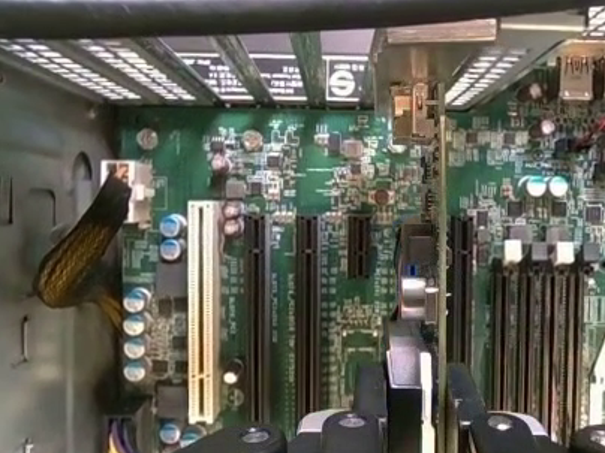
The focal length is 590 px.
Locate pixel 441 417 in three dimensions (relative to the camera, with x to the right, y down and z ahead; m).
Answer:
(0.032, 0.045, 0.135)

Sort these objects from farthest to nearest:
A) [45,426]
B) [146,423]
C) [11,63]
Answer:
[146,423] > [45,426] > [11,63]

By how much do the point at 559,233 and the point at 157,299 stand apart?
0.539 feet

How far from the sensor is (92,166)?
23.6 cm

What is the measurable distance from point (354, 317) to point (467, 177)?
74 millimetres

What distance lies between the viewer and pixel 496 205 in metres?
0.24

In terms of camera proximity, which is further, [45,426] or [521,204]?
[521,204]

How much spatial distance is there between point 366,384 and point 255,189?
0.396ft

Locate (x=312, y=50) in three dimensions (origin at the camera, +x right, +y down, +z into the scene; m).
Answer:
(0.003, -0.048, 0.159)

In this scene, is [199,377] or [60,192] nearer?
[60,192]

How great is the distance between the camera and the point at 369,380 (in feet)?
0.46

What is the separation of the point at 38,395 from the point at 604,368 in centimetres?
21.3

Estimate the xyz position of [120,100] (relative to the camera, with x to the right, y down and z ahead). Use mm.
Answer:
(-69, -48, 233)

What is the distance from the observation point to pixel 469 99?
8.23 inches

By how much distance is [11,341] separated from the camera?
0.18m

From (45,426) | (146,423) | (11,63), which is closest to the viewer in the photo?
(11,63)

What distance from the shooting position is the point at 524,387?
0.23 meters

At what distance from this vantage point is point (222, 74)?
0.19 meters

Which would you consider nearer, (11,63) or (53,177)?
(11,63)

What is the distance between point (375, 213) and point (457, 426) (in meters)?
0.13

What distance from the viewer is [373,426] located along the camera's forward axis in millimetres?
111

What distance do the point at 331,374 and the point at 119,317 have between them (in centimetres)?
8.9

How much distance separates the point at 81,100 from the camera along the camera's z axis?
22.6 cm
